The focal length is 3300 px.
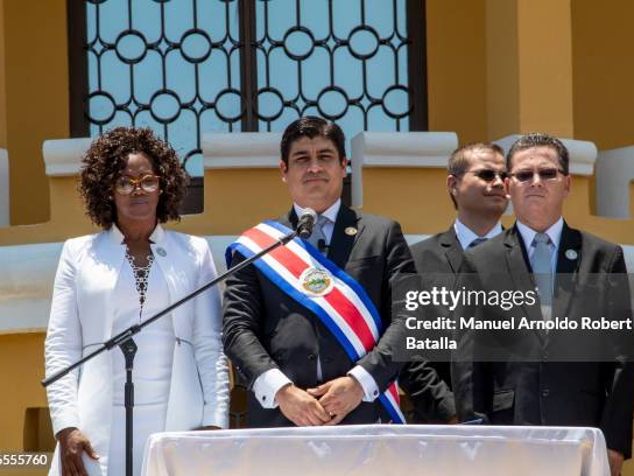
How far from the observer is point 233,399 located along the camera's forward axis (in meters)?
16.2

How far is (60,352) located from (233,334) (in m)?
0.77

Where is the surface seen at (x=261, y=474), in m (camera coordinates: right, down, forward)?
(-0.16, 0.70, 9.79)

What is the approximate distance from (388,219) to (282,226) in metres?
0.45

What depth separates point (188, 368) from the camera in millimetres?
12689

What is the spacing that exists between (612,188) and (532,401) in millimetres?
5105

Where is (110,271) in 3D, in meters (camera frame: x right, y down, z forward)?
(-0.81, 0.13, 12.84)

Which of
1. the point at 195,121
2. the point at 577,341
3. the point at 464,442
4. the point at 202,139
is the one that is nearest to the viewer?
the point at 464,442

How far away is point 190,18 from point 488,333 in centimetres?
673

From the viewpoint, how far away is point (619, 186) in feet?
56.3

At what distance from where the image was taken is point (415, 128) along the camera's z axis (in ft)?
63.6

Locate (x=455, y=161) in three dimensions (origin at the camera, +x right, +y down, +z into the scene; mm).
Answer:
(601, -332, 14342)

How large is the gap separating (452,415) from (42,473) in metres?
3.74

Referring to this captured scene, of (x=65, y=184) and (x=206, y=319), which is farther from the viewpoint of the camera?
(x=65, y=184)

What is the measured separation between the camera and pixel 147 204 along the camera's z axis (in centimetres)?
1292

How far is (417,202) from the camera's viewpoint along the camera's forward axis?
15999 millimetres

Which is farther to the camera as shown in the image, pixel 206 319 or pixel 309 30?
pixel 309 30

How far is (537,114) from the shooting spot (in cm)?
1681

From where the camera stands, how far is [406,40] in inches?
766

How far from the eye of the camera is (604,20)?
20744mm

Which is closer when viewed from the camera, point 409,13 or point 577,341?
point 577,341

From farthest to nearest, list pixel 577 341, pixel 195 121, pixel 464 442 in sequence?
pixel 195 121, pixel 577 341, pixel 464 442

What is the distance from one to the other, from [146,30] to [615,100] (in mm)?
3330
